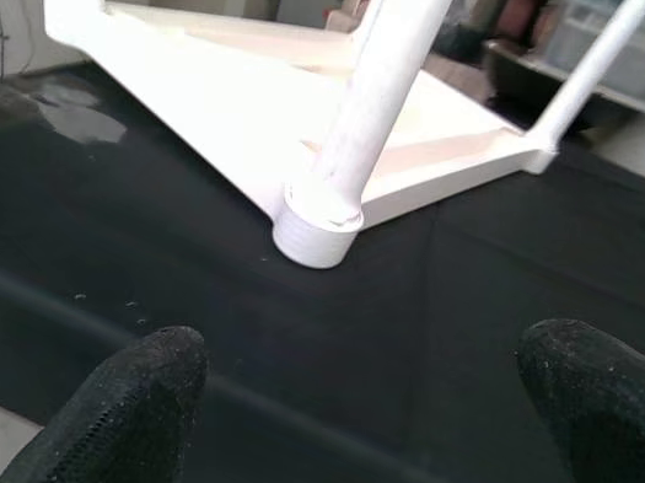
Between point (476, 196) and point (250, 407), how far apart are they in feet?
1.207

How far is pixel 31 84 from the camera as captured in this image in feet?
1.244

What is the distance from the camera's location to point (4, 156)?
0.292 m

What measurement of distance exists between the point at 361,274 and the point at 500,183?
0.319 metres

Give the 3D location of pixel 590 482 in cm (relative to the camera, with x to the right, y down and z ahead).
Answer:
(4.1, 3.7, 7.6)

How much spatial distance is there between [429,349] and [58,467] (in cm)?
23.5

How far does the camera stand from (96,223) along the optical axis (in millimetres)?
270

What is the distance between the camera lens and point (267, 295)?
26.6 cm

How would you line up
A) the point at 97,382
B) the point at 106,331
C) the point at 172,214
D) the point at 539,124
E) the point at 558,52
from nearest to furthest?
the point at 97,382, the point at 106,331, the point at 172,214, the point at 539,124, the point at 558,52

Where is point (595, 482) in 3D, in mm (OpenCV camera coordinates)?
(41, 37, 75)

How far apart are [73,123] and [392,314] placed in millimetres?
259

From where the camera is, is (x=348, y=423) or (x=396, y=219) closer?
(x=348, y=423)

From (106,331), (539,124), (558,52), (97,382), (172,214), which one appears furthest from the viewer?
(558,52)

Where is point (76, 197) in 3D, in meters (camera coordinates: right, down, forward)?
(-0.140, -0.025, 0.283)

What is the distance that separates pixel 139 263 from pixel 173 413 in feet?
0.617

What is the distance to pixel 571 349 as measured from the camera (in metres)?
0.084

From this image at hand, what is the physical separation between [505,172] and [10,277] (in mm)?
518

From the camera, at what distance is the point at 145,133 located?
37.4 centimetres

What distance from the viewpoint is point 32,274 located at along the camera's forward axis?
8.94 inches

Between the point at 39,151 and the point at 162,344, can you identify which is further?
the point at 39,151

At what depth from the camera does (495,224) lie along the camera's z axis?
457 mm

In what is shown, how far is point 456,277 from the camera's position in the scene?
0.350 m
